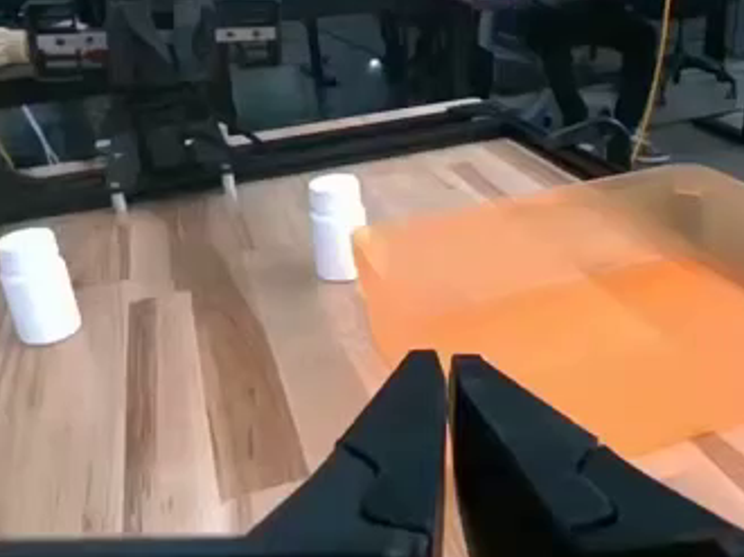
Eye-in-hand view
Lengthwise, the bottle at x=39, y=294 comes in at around 0.075 m.
